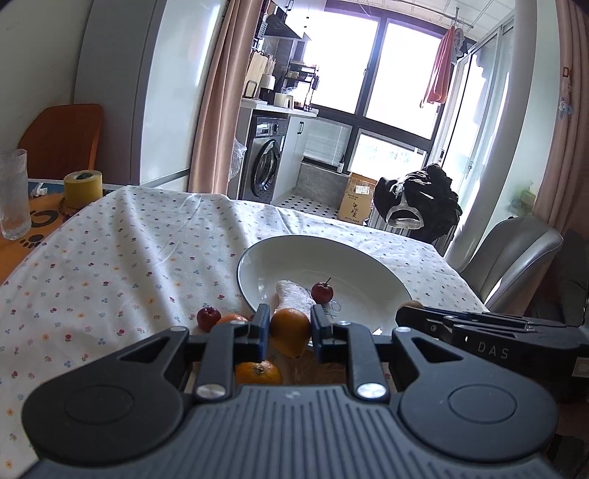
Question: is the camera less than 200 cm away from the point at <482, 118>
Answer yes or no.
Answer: yes

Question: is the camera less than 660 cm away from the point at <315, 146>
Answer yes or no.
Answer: yes

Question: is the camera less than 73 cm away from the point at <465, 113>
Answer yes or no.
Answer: no

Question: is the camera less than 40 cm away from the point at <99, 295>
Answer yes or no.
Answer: yes

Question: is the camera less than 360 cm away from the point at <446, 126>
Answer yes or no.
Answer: yes

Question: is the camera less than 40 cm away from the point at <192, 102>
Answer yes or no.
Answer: no

